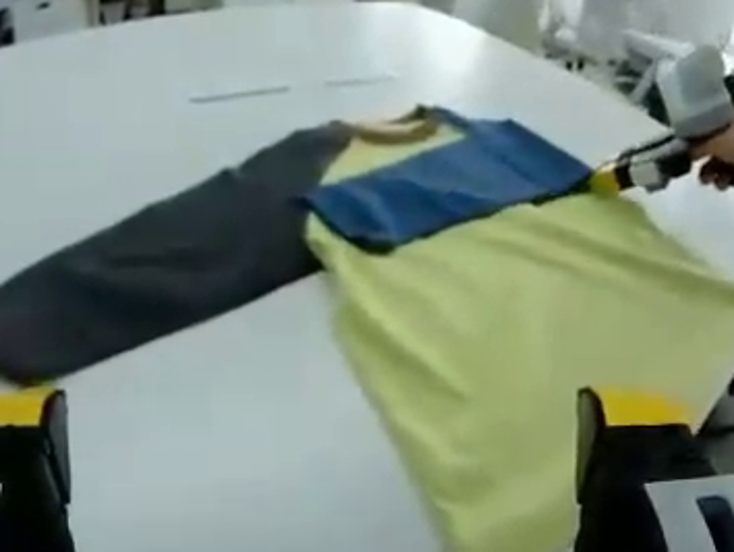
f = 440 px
The sleeve at pixel <436, 183> — depth? Round it. Spell it out. Fourteen inches
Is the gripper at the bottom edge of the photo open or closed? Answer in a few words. It is open.
Compute the depth of pixel <515, 532> in camera coordinates. Round it. Spell it out. Seven inches
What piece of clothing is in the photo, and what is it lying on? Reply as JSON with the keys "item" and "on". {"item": "long-sleeved shirt", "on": "table"}
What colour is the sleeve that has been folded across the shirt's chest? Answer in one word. Blue
